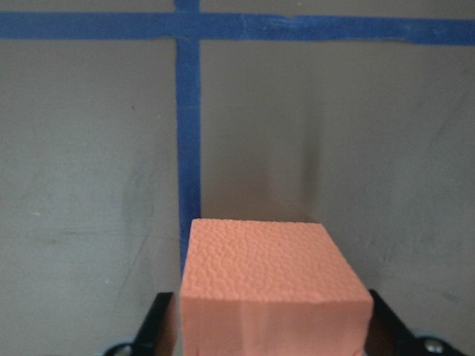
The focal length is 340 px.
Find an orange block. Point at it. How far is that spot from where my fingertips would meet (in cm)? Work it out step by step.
Where the fingertips would meet: at (264, 303), depth ≈ 16.0 cm
Orange block: at (271, 288), depth ≈ 10.6 cm
Forward = object depth − fingertip depth = 10.6 − 16.0 = -5.4 cm
Right of the fingertips ≈ -0.2 cm
Down from the fingertips ≈ -2.4 cm
Distance = √(forward² + right² + down²) = √((-5.4)² + (-0.2)² + (-2.4)²) = 5.9 cm
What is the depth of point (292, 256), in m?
0.123
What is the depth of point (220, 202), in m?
0.157
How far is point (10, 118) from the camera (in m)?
0.143
